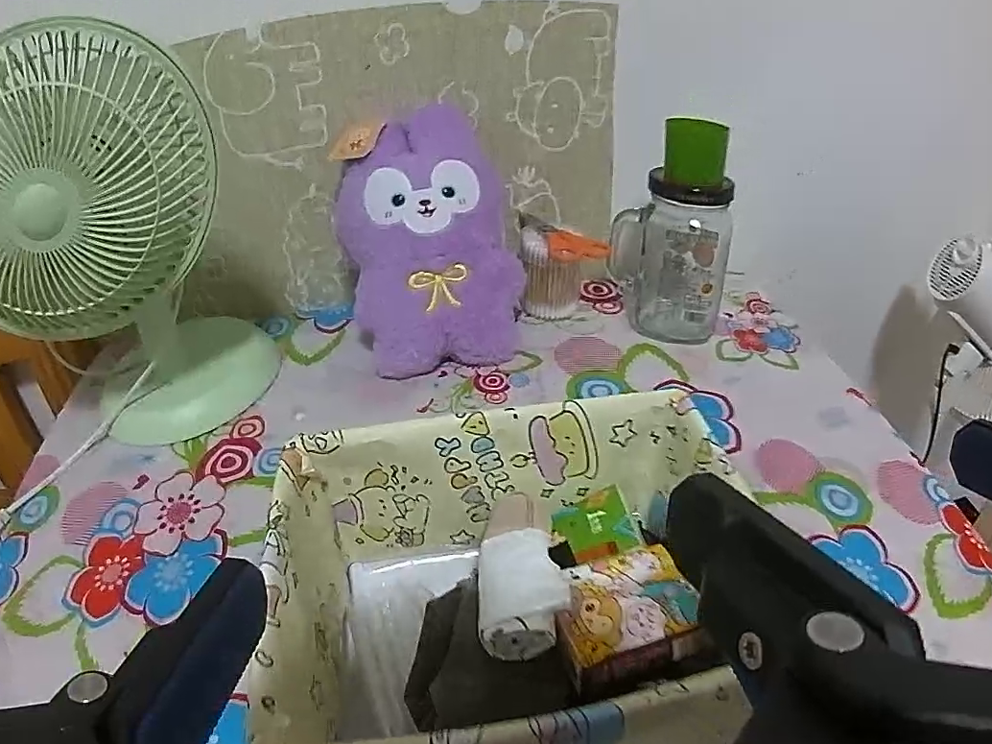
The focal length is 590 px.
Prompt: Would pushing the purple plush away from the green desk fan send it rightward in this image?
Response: Yes.

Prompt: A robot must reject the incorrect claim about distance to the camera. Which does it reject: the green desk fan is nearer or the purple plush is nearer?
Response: The purple plush is nearer.

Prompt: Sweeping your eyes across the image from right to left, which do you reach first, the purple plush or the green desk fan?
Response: The purple plush.

